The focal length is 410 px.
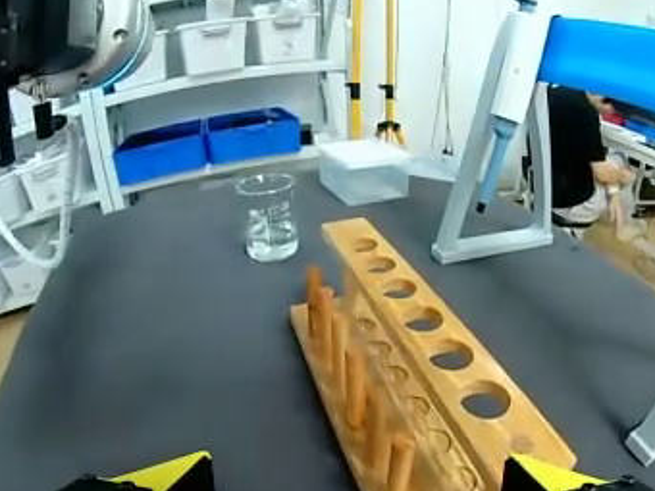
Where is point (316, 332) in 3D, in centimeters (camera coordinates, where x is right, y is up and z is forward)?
(-0.8, -6.1, 28.3)

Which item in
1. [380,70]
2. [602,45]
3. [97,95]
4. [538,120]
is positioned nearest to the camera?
[602,45]

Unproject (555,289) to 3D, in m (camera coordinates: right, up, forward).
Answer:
(0.230, -0.038, 0.364)

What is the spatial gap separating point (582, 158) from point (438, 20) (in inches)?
56.00

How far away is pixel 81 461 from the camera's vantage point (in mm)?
216

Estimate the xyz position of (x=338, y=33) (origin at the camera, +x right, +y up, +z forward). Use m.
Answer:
(0.034, 1.145, 1.973)

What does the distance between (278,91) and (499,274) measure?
213.2 centimetres

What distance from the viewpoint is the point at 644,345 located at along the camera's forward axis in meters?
0.277

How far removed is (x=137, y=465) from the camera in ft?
0.710

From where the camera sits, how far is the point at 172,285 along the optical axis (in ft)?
1.371

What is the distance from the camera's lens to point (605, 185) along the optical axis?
147.6 centimetres

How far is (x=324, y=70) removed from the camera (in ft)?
5.803

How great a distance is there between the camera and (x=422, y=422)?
8.73 inches

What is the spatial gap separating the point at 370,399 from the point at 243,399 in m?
0.128

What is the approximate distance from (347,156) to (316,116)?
1.920 m

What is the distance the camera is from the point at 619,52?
8.69 inches

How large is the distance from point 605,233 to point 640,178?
0.677 metres

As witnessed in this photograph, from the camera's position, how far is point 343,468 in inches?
8.34

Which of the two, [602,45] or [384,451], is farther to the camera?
[602,45]

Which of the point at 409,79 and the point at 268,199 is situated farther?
the point at 409,79

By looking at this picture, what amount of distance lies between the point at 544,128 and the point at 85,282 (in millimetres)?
561

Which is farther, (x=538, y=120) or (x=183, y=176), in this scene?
(x=183, y=176)

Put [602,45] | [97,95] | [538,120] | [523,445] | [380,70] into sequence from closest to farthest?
1. [523,445]
2. [602,45]
3. [538,120]
4. [97,95]
5. [380,70]
